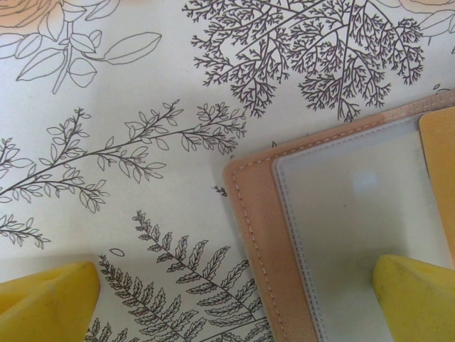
You point straight at the tan credit card located at (437, 164) after moving 7cm right and 3cm up.
To aim the arm at the card holder located at (259, 235), jog it 1cm right and 1cm up.
In the gripper's forward direction, the gap from the tips to the tan credit card located at (437, 164) measures 2cm.
